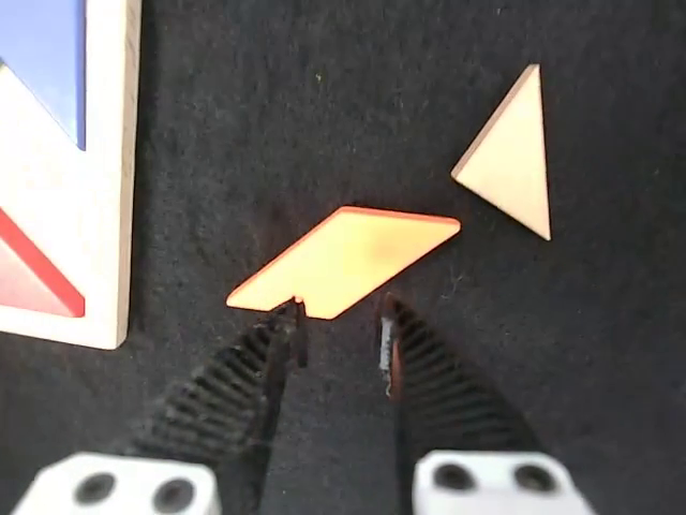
- What depth would a depth sensor at the camera report for the tray @ (110, 173)?
Options: 7.3 centimetres | 14.0 centimetres
- 14.0 centimetres
- What distance separates the pale wooden triangle @ (513, 160) from the camera?
Options: 83.7 centimetres | 24.9 centimetres | 13.5 centimetres | 45.6 centimetres
- 13.5 centimetres
- Tell me if the orange parallelogram @ (345, 261) is farther away than point (33, 395).
Options: Yes | No
- No
- Between point (173, 179) and point (172, 450), which is at greater depth?
Options: point (173, 179) | point (172, 450)
- point (173, 179)
- Can you tell how far point (566, 50) is from the camera?
Options: 3.3 centimetres | 6.6 centimetres | 13.3 centimetres
- 13.3 centimetres
